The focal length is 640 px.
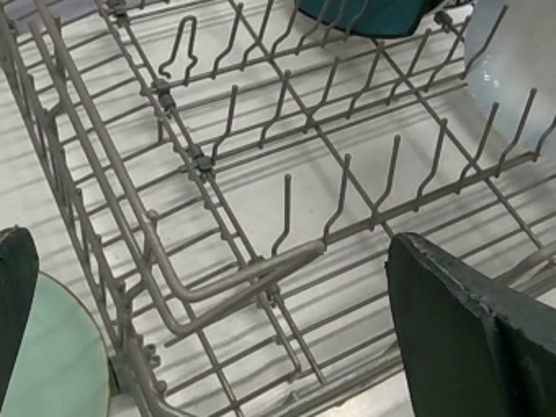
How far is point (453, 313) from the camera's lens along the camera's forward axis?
10.7 cm

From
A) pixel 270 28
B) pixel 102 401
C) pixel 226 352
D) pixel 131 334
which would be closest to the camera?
pixel 131 334

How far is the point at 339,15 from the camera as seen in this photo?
23.03 inches

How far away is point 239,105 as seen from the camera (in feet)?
1.89

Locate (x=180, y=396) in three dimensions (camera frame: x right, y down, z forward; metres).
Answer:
(-0.066, 0.126, 0.436)

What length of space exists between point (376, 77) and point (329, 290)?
9.19 inches

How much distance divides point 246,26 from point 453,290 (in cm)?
55.8

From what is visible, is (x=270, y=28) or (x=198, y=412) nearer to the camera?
(x=198, y=412)

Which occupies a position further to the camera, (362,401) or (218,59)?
(218,59)

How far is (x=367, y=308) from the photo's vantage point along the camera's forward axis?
50.3 cm

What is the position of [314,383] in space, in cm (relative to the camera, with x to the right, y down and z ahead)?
(2.5, 12.4, 46.6)

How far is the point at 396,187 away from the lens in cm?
56.6

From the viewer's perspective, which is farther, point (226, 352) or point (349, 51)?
point (349, 51)

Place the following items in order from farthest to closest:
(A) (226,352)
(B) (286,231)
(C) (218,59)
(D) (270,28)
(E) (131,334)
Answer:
(D) (270,28)
(C) (218,59)
(B) (286,231)
(A) (226,352)
(E) (131,334)

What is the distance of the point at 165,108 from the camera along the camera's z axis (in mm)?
547

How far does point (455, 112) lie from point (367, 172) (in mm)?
122

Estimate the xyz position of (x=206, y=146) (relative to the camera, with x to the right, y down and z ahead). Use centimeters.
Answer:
(-6.1, -5.3, 54.4)

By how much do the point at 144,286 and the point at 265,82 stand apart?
33.7cm

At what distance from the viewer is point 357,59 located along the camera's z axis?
2.083ft

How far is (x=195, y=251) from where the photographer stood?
1.614ft

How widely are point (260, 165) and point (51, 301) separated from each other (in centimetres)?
20.4

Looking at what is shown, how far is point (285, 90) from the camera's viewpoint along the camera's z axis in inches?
22.45

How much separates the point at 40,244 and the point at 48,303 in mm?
57
